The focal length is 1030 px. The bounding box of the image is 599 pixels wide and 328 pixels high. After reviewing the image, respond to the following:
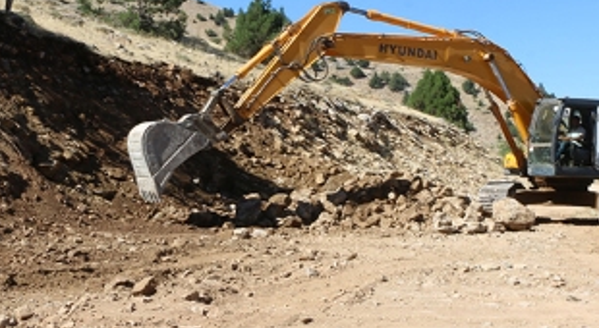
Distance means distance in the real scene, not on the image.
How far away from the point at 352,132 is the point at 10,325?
17566 mm

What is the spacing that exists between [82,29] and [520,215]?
1662 cm

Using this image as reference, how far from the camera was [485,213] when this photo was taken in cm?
1683

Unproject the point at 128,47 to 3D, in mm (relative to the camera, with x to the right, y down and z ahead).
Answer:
(-4579, -3137, 27972)

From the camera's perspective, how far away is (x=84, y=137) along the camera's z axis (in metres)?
17.0

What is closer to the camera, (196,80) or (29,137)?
(29,137)

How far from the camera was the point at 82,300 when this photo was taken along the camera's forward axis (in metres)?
10.1

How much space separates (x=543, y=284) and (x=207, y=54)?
80.1 feet

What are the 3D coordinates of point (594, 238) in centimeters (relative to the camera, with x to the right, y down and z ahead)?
(439, 111, 1524)

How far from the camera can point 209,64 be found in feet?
96.2

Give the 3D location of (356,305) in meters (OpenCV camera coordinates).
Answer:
(0.56, 1.39, 10.11)

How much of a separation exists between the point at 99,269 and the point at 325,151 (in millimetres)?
11965

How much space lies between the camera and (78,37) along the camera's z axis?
26199 mm

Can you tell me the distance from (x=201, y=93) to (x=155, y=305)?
13.0m

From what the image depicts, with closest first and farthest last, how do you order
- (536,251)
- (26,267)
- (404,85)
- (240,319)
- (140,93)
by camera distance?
(240,319) → (26,267) → (536,251) → (140,93) → (404,85)

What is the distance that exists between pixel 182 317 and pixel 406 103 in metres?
34.6

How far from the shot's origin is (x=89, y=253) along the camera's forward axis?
12.3 meters

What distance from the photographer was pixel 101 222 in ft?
47.3

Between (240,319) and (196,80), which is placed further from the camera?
(196,80)

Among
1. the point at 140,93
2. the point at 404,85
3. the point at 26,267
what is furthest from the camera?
the point at 404,85

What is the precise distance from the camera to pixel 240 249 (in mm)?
13301

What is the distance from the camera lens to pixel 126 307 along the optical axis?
975cm

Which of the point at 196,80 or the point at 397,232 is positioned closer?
the point at 397,232
